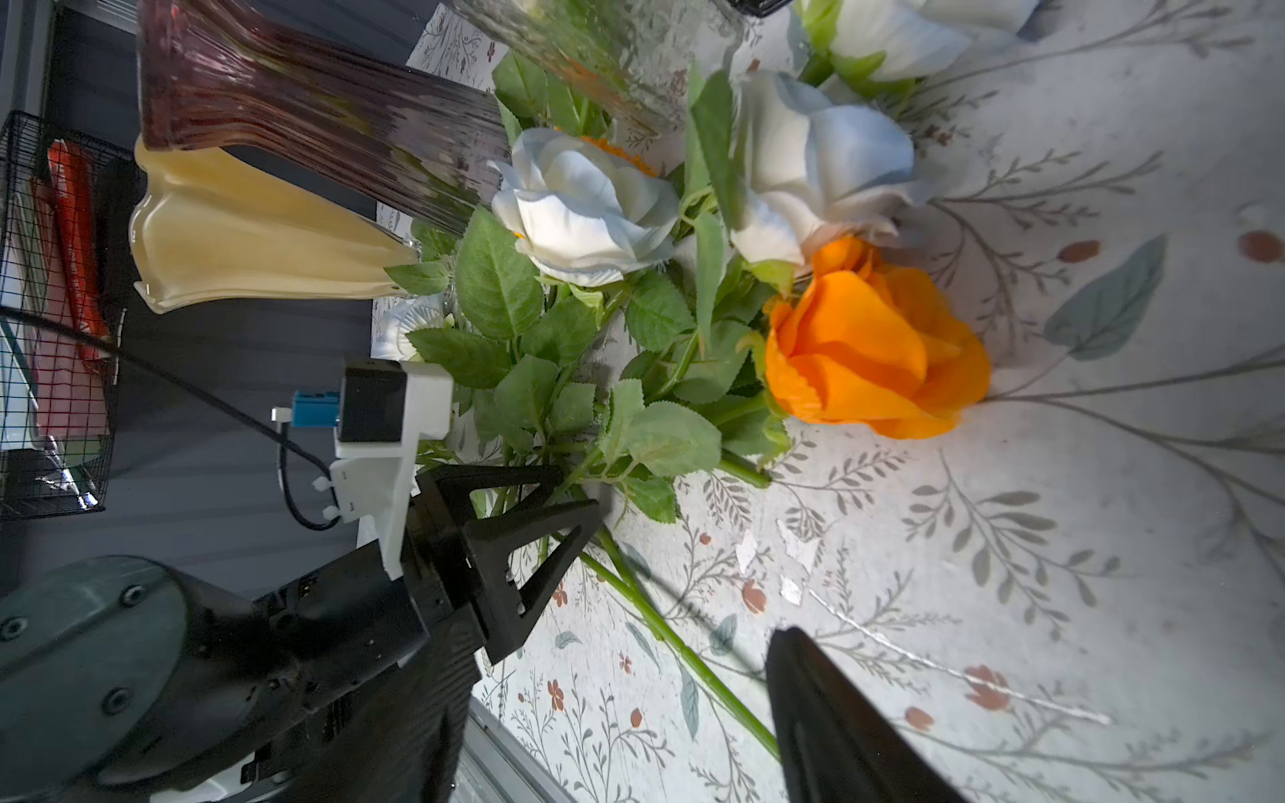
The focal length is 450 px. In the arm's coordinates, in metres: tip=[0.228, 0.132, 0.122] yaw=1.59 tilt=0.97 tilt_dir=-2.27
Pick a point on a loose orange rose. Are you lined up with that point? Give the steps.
Loose orange rose: pixel (876, 348)
Where the gripper would land if it went straight down: (849, 561)
Offset right in the image ≈ 0.030 m
Offset up in the image ≈ 0.064 m
Image right, in the arm's axes = (cos(yaw), sin(yaw)) = (cos(1.59), sin(1.59)) = (-0.019, 1.000)
Image up, in the arm's axes = (-sin(yaw), cos(yaw)) = (-1.000, -0.019)
Move = offset right · image right + offset up · image up = 0.030 · (-0.019, 1.000) + 0.064 · (-1.000, -0.019) = (-0.065, 0.029) m
New position = tip + move = (0.228, 0.132) + (-0.065, 0.029) = (0.163, 0.161) m
Length of the move = √((-0.065)² + 0.029²) = 0.071 m
Lined up (within 0.02 m)? 0.071 ≥ 0.02, so no
